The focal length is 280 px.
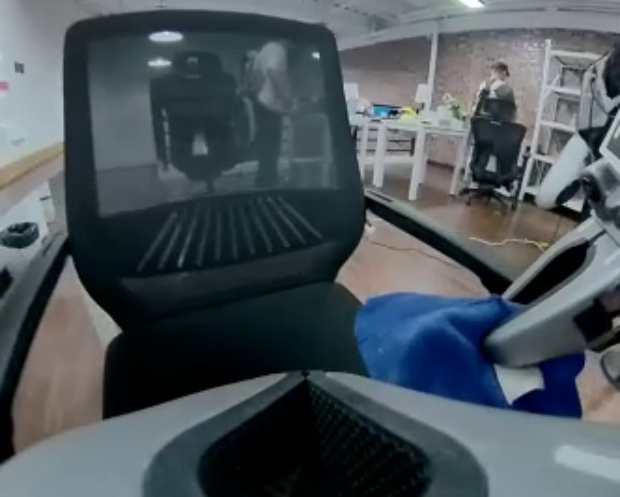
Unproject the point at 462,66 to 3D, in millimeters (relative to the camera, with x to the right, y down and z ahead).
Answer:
(2553, -3004, 3881)

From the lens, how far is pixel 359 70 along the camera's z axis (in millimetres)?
5168

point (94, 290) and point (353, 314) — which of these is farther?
point (353, 314)

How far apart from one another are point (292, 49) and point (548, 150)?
4.153 metres

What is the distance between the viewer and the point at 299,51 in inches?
18.16

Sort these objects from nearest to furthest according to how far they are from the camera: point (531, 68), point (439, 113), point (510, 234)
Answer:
point (510, 234) → point (439, 113) → point (531, 68)

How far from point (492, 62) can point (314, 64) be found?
4887mm

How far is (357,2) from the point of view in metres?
3.784

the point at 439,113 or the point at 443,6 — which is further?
the point at 443,6

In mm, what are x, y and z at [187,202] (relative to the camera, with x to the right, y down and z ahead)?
(-190, -71, 413)

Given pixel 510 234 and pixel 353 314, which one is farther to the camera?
pixel 510 234

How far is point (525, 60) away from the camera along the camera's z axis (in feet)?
10.152

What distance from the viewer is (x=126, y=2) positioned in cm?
281.5

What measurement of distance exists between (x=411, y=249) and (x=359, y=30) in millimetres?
5180

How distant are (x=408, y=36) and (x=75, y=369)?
615.7cm

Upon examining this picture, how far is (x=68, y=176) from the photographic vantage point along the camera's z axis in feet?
1.012

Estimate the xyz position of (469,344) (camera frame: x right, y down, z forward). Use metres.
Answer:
(0.101, 0.061, 0.162)

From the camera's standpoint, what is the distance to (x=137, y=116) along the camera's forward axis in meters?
0.359

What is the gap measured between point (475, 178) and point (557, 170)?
183.1cm

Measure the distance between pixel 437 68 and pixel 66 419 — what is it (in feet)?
19.567

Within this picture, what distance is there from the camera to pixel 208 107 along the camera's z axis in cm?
41.0

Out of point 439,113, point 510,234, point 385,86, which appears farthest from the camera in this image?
point 385,86

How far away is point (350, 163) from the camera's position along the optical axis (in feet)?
1.652
